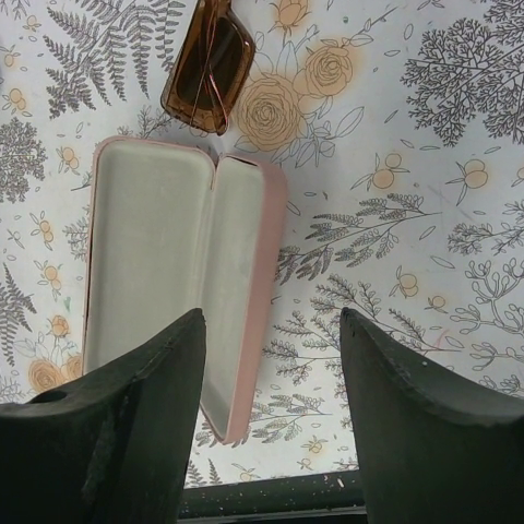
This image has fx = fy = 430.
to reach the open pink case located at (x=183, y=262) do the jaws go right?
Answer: Nope.
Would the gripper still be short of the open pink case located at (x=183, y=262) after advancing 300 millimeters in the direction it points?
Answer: Nope.
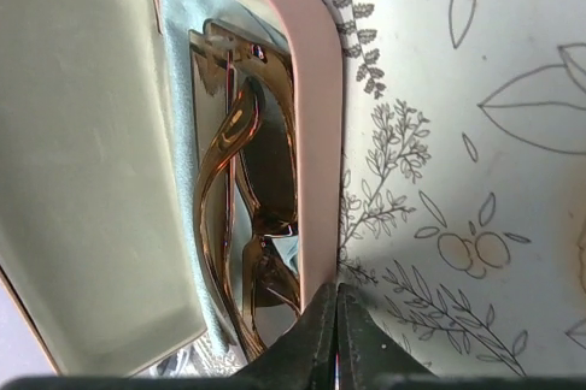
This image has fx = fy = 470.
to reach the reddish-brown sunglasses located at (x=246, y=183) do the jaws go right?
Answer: Nope.
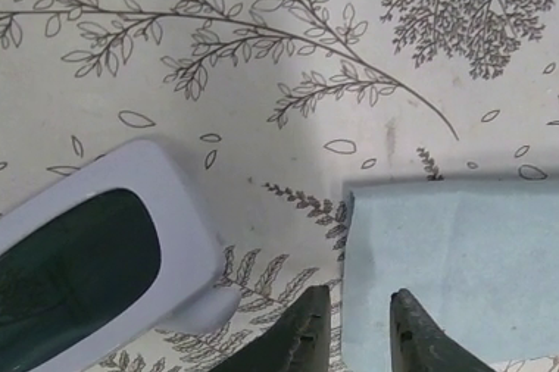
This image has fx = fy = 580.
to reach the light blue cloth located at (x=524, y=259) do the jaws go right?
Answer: Yep.
